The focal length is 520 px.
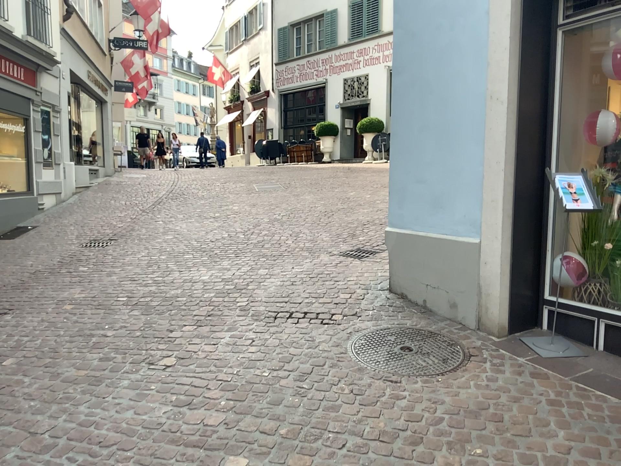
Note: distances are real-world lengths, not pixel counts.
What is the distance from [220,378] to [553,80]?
2.90 metres

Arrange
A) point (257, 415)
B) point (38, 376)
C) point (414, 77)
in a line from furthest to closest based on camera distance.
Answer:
point (414, 77)
point (38, 376)
point (257, 415)

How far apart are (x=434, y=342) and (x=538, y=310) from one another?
2.83 feet

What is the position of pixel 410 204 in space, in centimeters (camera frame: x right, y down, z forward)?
(83, -23, 408)

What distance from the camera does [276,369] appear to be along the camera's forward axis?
3.08m

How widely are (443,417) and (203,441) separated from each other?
44.9 inches

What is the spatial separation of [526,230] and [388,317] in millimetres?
1154

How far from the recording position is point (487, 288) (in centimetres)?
348

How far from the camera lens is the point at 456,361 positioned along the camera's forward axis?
10.2ft

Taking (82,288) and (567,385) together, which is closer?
(567,385)

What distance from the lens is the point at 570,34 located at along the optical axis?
3539 millimetres

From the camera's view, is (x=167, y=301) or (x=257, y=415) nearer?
(x=257, y=415)

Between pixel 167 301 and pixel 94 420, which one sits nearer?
pixel 94 420

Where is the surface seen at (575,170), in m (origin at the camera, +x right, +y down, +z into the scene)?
(2.02, -0.47, 3.86)

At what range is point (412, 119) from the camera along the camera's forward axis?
13.1ft

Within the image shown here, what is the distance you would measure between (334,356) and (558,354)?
4.54ft

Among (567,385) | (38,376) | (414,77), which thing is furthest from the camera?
(414,77)

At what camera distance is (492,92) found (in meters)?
3.33

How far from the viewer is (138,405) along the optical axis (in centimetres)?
271

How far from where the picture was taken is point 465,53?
351 cm

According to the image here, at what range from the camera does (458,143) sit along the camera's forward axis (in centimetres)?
362

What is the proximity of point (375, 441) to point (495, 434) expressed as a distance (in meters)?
0.54

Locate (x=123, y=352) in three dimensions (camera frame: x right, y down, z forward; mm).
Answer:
(-1207, 789, 3426)
